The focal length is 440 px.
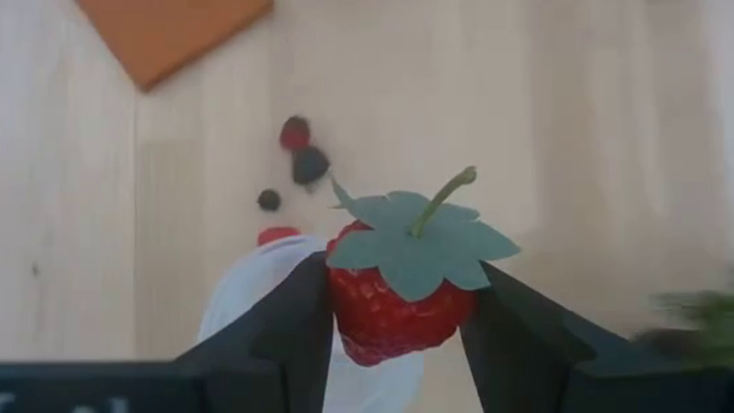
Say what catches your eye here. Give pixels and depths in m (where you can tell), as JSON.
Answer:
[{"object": "tupperware", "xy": [245, 296]}, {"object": "red strawberry", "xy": [391, 308], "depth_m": 0.087}]

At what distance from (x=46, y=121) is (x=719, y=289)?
1.556ft

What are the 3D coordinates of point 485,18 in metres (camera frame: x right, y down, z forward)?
(0.085, -0.135, 0.315)

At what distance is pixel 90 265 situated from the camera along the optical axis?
28.1 centimetres

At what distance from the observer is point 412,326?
8.7cm

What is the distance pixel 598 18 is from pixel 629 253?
171 millimetres

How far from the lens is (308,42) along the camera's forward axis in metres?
0.305

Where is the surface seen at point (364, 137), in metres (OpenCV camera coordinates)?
(-0.001, -0.047, 0.301)

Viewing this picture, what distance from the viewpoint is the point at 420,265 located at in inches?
3.58

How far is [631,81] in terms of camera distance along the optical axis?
316 mm

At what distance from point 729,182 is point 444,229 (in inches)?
12.62

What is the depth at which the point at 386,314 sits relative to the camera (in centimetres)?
8.7

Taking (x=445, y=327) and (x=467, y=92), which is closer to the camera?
(x=445, y=327)

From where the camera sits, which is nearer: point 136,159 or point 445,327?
point 445,327

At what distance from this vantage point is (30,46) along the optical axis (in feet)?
0.963

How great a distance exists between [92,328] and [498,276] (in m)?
0.283

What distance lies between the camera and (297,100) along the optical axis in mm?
300

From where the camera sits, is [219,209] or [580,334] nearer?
[580,334]
